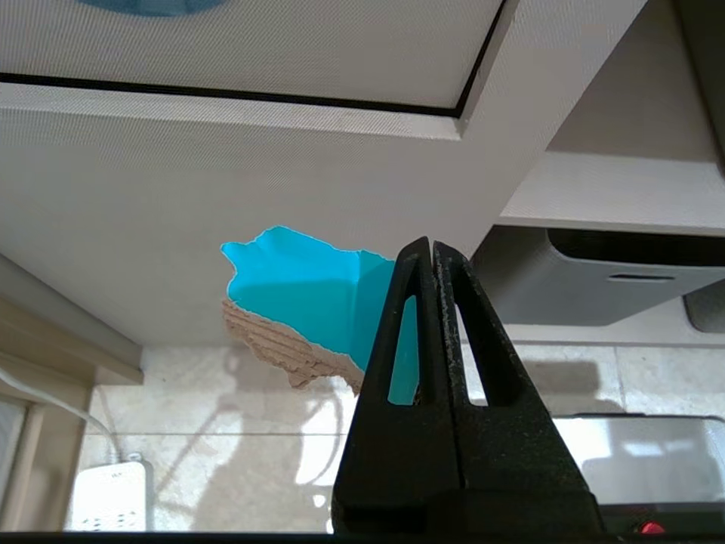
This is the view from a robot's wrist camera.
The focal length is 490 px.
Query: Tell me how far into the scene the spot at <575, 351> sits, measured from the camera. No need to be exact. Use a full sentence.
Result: The spot at <575, 351> is at a depth of 807 millimeters.
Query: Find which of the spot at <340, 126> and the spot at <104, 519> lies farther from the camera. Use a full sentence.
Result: Comparing how far the spot at <340, 126> and the spot at <104, 519> are from the camera, the farther is the spot at <104, 519>.
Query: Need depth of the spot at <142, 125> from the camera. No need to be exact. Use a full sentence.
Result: From the viewpoint of this photo, the spot at <142, 125> is 267 millimeters away.
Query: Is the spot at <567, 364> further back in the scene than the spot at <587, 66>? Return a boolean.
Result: True
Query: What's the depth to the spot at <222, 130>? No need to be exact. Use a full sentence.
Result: Looking through the camera, the spot at <222, 130> is about 271 millimeters away.
